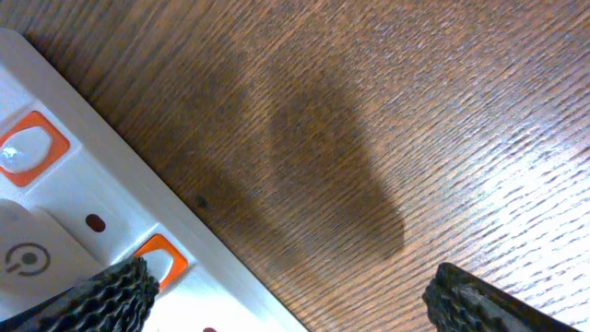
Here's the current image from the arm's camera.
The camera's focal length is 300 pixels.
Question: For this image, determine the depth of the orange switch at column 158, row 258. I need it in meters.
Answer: I'd estimate 0.104 m.

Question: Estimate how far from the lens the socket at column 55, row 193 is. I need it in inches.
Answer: Around 3.9 in.

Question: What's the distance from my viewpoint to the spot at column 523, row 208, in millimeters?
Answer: It's roughly 102 mm from the lens.

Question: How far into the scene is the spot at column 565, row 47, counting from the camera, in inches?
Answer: About 3.5 in from the camera.

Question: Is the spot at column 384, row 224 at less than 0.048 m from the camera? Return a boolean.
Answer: false

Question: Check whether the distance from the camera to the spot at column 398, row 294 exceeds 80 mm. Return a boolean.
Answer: true

